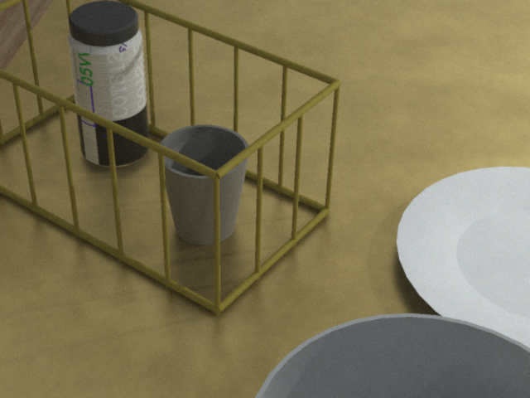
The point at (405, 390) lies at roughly 616 mm from the camera.
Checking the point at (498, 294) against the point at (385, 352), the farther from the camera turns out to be the point at (498, 294).
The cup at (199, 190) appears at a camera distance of 750 mm.
